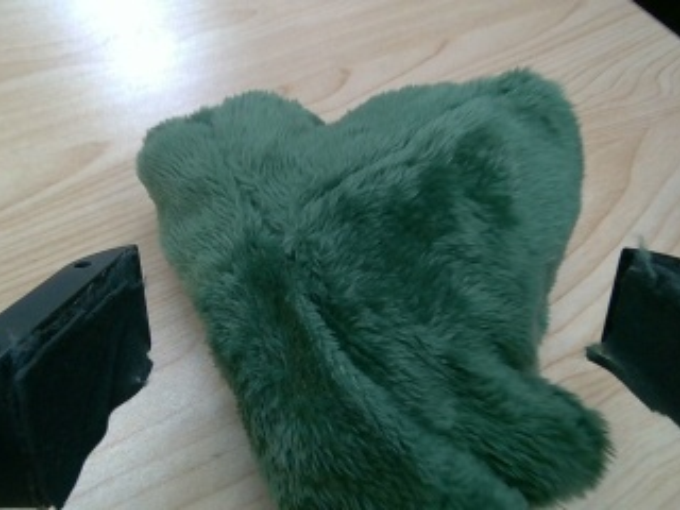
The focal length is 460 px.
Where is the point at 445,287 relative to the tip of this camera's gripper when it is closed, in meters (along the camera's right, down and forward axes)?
(0.016, -0.001, -0.015)

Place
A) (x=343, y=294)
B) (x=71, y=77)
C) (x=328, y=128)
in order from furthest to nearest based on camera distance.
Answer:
(x=71, y=77) → (x=328, y=128) → (x=343, y=294)

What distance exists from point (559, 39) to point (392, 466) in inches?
10.96

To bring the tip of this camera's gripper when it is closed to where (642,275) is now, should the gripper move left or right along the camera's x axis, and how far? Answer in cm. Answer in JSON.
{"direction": "right", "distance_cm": 4.6}

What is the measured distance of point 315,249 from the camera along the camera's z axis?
97 millimetres

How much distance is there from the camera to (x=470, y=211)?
0.351 ft

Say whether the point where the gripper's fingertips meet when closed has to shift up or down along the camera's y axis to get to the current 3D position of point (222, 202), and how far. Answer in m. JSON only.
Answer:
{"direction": "up", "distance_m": 0.020}

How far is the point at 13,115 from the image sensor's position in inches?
7.25

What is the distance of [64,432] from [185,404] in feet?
0.26

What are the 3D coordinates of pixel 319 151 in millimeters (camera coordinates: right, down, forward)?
(-5, -26, 115)

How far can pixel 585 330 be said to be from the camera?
7.00 inches

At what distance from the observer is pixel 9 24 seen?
8.24 inches

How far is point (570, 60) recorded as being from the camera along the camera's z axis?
0.27m

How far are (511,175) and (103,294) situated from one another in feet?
0.31

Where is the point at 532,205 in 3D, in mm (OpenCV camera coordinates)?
(48, -12, 115)

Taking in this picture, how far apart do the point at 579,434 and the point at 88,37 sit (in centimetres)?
24.8

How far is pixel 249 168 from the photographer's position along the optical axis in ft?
0.38

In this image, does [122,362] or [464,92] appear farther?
[464,92]

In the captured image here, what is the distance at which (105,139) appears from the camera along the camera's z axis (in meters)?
0.19

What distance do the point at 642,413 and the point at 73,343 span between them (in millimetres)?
182

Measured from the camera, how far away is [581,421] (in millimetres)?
94

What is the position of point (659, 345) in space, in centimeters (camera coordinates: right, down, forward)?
(5.4, 1.5, 7.9)

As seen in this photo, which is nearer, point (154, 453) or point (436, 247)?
point (436, 247)

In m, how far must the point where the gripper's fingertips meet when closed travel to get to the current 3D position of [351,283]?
0.02

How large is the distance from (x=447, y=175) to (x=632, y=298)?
4.5 centimetres

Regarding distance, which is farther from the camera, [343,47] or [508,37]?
[508,37]

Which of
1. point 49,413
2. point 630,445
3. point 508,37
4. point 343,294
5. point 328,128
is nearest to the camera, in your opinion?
point 49,413
